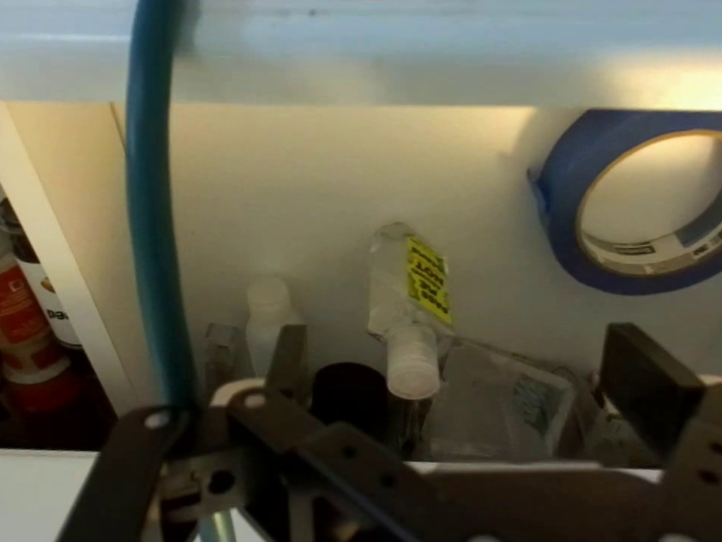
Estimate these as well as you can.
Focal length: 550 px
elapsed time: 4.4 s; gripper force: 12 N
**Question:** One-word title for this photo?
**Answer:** Shelf

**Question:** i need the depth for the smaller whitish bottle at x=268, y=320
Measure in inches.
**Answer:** 12.2 inches

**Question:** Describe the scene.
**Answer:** A gripper reaches toward a pale shelf or cabinet holding small bottles and clear plastic items. A clear bottle with a yellow label and white cap is near the middle, and a roll of blue tape is at the right. A thick teal cable or hose runs down the left side.

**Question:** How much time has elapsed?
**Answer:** 4.4 s have elapsed.

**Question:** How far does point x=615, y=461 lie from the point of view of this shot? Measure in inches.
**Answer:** 13.9 inches

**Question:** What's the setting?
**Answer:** It looks like the inside of a pale shelf or cabinet.

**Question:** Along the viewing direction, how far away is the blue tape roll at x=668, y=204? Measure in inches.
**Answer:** 11.3 inches

